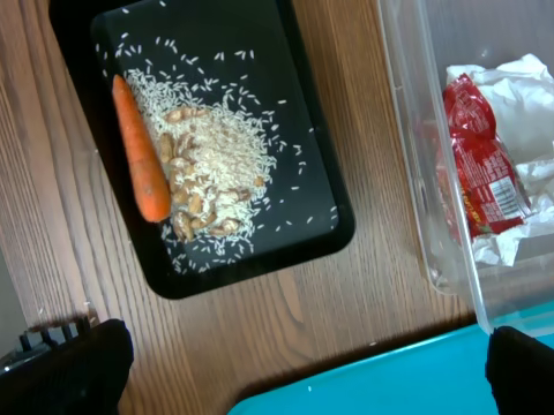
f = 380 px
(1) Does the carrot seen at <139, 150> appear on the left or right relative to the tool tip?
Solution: Left
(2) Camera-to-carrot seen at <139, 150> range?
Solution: Around 323 mm
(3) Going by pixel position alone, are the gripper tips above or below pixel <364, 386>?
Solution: Above
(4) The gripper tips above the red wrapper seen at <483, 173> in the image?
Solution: No
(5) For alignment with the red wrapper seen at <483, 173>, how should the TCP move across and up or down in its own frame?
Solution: Right by 145 mm and down by 39 mm
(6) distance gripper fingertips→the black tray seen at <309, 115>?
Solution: Around 277 mm
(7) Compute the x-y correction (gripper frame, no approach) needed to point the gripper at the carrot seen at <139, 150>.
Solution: Left by 149 mm and down by 25 mm
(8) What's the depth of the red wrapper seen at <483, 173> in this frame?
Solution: Around 315 mm
